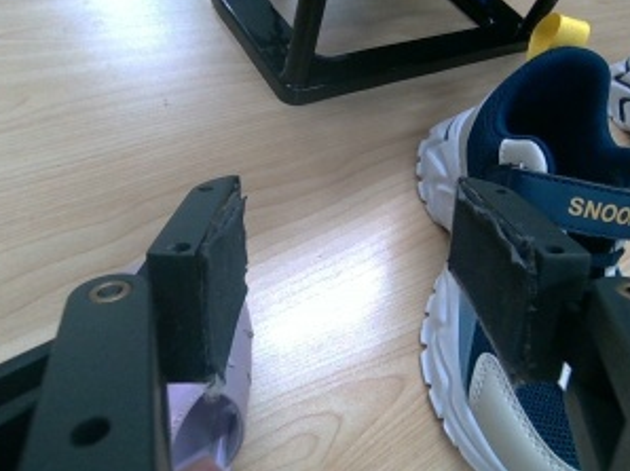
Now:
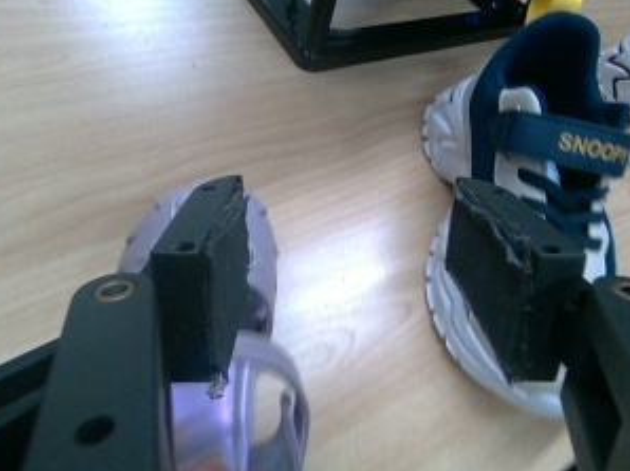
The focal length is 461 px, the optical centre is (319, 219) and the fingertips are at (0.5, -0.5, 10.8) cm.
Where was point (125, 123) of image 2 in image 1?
[88, 175]
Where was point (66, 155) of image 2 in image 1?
[21, 217]
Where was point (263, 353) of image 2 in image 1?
out of view
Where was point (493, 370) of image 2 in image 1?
[494, 461]
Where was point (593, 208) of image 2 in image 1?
[607, 272]
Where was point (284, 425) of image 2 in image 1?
out of view
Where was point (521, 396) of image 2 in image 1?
out of view
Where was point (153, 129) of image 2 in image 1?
[119, 181]
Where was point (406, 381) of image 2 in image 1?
out of view
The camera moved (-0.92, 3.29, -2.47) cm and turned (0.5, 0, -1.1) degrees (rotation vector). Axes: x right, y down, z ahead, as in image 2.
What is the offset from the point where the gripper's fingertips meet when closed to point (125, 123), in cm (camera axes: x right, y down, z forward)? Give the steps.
Same point in image 1: (88, 175)
Lens distortion: small
With the camera's turn undone = (88, 175) rotated by (-0.5, 0, 1.1) degrees = (89, 175)
Parallax in y = 175 − 123 = 52 px
Pixels from centre = 175 − 219 = -44 px
Depth = (focal length × move down − pixels from centre × move ahead) / parallax = (461 × 3.29 − (-44) × (-2.47)) / 52 = (1516.69 − 108.68) / 52 = 1408.01 / 52 = 27.1 cm
Right of the camera = (x − centre x) × depth / focal length = (125 − 319) × 27.1 / 461 = -11.4 cm
Down from the camera = (y − centre y) × depth / focal length = (123 − 219) × 27.1 / 461 = -5.6 cm
From the fingertips = (right, down, depth) − fingertips = (-11.4, -5.6, 27.1) − (0.5, -0.5, 10.8) = (-11.9, -5.1, 16.3) cm
If I closed now, would that point be between the fingertips? no
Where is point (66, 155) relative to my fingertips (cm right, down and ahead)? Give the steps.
Same point in image 1: (21, 217)
Lens distortion: small
With the camera's turn undone = (21, 217) rotated by (-0.5, 0, 1.1) degrees = (21, 215)
Parallax in y = 215 − 155 = 60 px
Pixels from centre = 215 − 219 = -4 px
Depth = (focal length × move down − pixels from centre × move ahead) / parallax = (461 × 3.29 − (-4) × (-2.47)) / 60 = (1516.69 − 9.88) / 60 = 1506.81 / 60 = 25.1 cm
Right of the camera = (x − centre x) × depth / focal length = (66 − 319) × 25.1 / 461 = -13.8 cm
Down from the camera = (y − centre y) × depth / focal length = (155 − 219) × 25.1 / 461 = -3.5 cm
From the fingertips = (right, down, depth) − fingertips = (-13.8, -3.5, 25.1) − (0.5, -0.5, 10.8) = (-14.3, -3.0, 14.3) cm
If I closed now, would that point be between the fingertips? no
